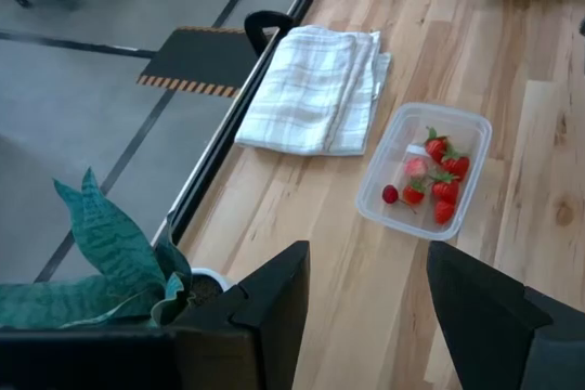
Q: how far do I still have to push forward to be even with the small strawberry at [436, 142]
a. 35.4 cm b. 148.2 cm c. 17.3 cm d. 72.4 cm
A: a
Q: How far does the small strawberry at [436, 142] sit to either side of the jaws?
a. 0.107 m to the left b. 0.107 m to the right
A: b
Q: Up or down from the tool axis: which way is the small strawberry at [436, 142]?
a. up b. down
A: b
